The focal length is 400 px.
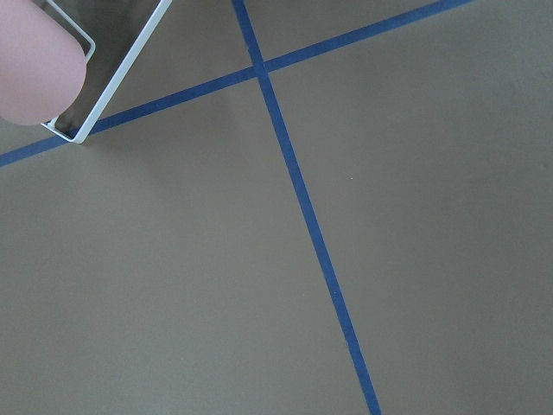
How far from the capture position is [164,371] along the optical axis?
1.182ft

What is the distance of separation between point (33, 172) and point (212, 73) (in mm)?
180

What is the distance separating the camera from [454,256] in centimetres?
35.4

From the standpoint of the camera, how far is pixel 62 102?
28.1 cm

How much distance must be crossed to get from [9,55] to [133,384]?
279 millimetres

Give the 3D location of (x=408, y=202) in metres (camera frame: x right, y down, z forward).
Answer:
(0.115, -0.006, 0.352)

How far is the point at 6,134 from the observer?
351 mm

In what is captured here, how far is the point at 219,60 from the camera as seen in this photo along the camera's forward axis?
347 millimetres

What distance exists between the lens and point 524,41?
1.131 ft

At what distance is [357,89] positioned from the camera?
34.8 centimetres

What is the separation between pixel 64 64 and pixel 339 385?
0.336m

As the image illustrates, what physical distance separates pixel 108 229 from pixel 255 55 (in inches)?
7.83

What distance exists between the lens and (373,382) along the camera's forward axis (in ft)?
1.182

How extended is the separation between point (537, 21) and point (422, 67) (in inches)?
4.21

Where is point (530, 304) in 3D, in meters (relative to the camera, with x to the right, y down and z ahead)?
(0.226, 0.084, 0.356)

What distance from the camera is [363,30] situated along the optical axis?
0.346m

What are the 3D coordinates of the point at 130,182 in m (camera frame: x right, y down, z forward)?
(-0.129, -0.024, 0.353)

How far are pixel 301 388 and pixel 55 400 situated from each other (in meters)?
0.222
